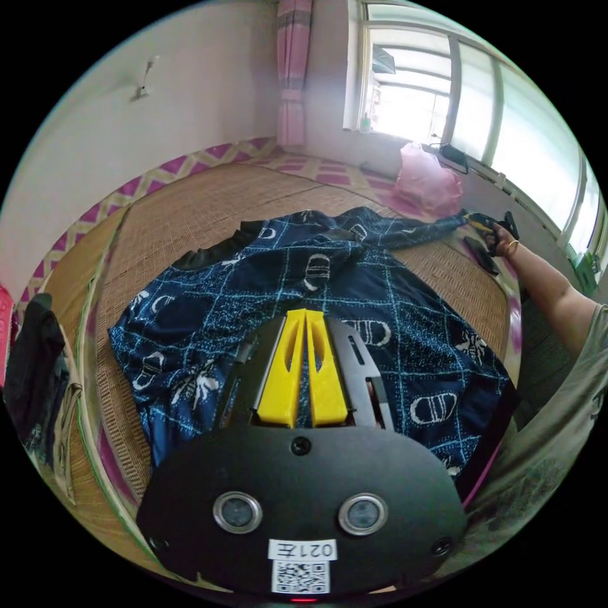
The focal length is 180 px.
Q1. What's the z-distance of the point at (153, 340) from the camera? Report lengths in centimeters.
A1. 27.1 cm

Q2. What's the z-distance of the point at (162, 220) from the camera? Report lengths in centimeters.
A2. 63.0 cm

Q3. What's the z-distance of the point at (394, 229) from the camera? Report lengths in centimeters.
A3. 50.7 cm

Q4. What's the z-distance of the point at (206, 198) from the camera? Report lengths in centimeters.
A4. 74.5 cm

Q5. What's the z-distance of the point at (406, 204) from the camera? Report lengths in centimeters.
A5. 72.9 cm

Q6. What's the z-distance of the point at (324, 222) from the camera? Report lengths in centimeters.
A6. 50.0 cm

